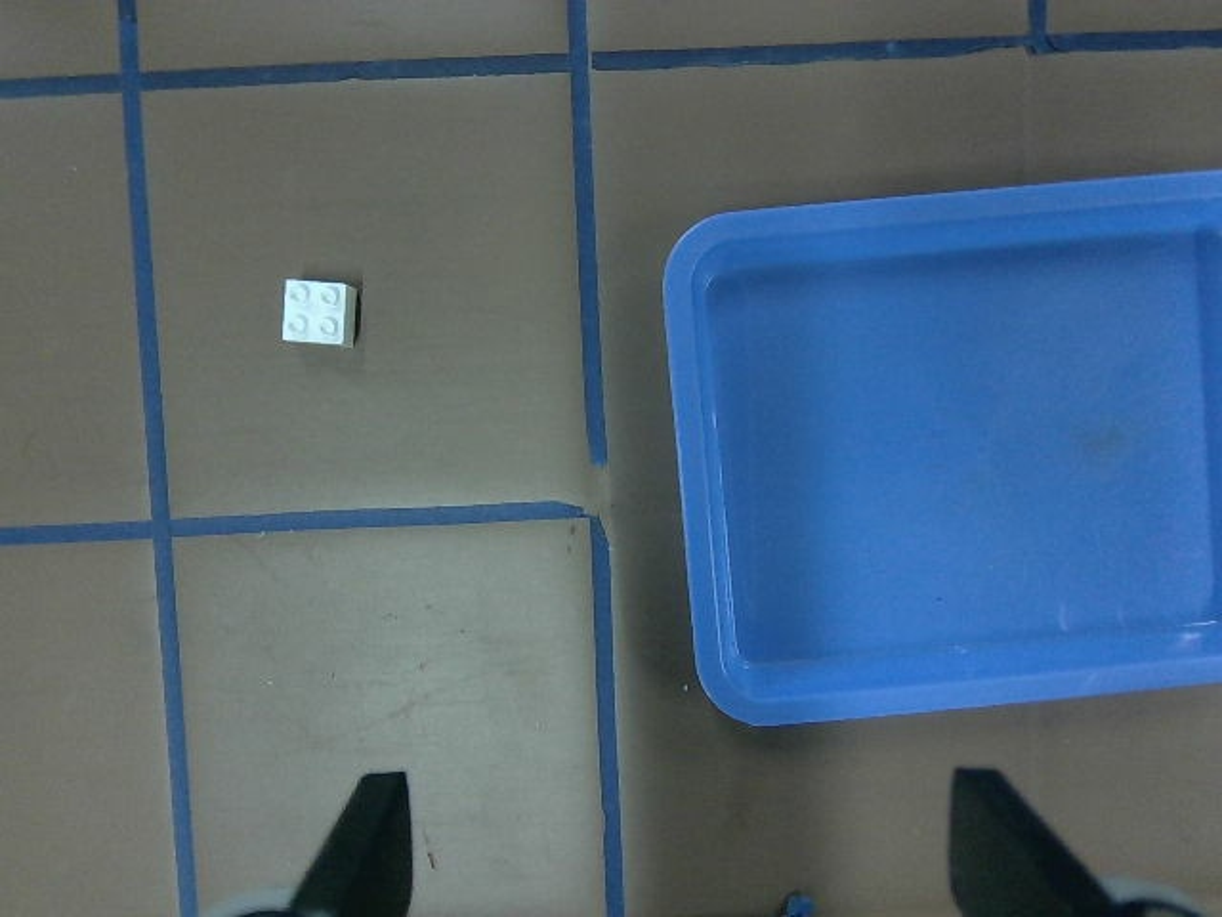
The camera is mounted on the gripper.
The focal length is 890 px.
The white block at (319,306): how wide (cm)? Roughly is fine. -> 4
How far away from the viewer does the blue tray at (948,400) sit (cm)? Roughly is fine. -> 48
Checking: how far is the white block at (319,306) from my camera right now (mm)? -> 464
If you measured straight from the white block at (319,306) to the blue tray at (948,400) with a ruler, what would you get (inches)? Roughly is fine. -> 13
